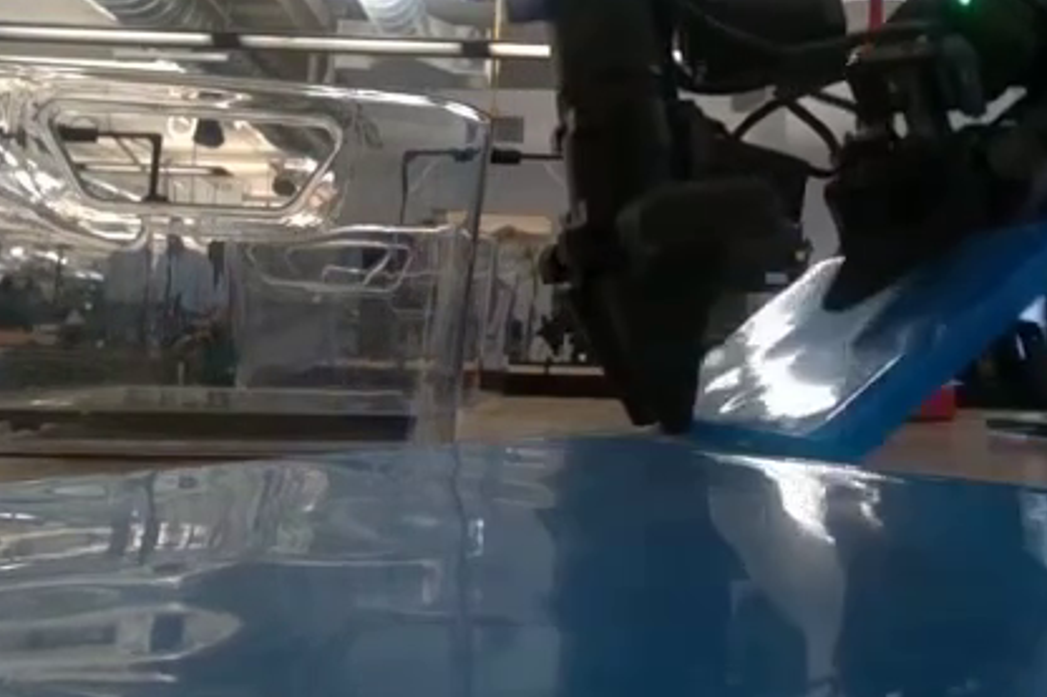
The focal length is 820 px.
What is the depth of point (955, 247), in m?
0.383
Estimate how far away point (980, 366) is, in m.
0.414
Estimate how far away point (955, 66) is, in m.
0.323
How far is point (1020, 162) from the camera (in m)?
0.371
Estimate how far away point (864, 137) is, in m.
0.419
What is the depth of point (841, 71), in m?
0.370
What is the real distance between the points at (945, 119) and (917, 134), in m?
0.013
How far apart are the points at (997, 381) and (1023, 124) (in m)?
0.127
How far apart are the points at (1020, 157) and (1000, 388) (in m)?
0.116
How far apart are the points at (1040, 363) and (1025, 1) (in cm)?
18.8
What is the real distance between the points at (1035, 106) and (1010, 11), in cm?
5.2
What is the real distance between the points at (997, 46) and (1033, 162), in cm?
7.1
